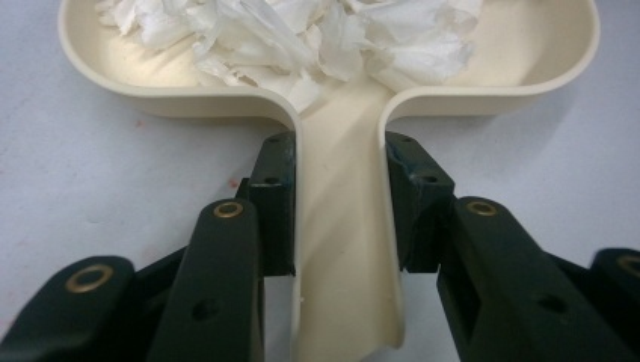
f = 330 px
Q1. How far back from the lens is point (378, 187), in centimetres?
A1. 9.6cm

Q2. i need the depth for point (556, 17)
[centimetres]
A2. 10.9cm

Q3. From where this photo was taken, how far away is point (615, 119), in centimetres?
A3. 13.4cm

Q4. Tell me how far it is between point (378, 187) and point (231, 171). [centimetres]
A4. 5.4cm

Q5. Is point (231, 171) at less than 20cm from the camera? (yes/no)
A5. yes

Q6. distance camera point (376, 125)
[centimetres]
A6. 9.5cm

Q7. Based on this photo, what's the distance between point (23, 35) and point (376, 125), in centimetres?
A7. 13.8cm

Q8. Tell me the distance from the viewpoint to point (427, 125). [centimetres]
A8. 12.6cm

